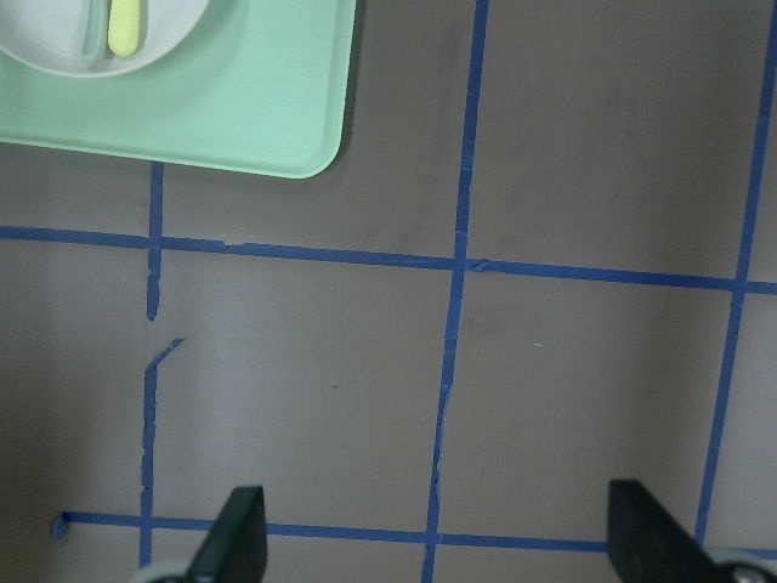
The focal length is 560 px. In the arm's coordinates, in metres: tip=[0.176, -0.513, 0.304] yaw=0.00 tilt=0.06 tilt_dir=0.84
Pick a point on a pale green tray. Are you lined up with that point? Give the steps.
Pale green tray: at (247, 97)
Where the gripper would land: (394, 341)
Offset right in the image ~ -0.111 m
Offset up in the image ~ 0.195 m
Image right, in the arm's axes = (cos(yaw), sin(yaw)) = (cos(0.00), sin(0.00)) = (1.000, 0.000)
Image up, in the arm's axes = (-sin(yaw), cos(yaw)) = (0.000, 1.000)
Move = offset right * image right + offset up * image up = -0.111 * (1.000, 0.000) + 0.195 * (0.000, 1.000) = (-0.111, 0.195) m
Target = tip + move = (0.176, -0.513) + (-0.111, 0.195) = (0.065, -0.318) m
Distance to move = sqrt((-0.111)**2 + 0.195**2) = 0.224 m
Lined up (within 0.02 m)? 0.224 >= 0.02, so no
